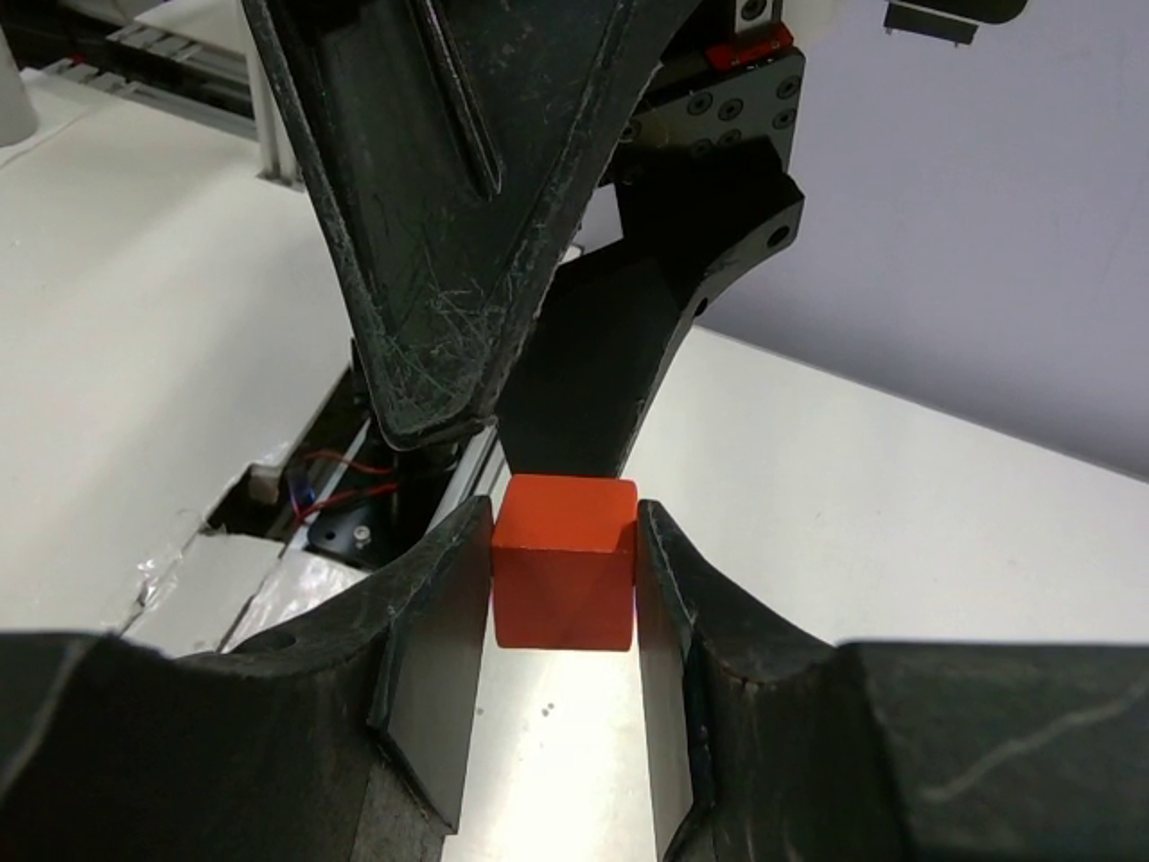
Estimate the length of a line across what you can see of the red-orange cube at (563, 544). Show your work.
Physical size: about 3.8 cm
Endpoints: (561, 649), (566, 475)
Apparent size = sqrt((566 - 561)^2 + (649 - 475)^2) = 174 px
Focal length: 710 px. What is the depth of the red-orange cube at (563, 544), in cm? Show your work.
Depth = focal length * physical size / apparent size = 710 * 3.8 / 174 = 15.5 cm
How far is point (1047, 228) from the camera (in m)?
0.585
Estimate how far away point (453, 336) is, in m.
0.098
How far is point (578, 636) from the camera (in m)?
0.151
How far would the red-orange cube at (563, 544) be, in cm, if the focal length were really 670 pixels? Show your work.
Depth = focal length * physical size / apparent size = 670 * 3.8 / 174 = 14.6 cm
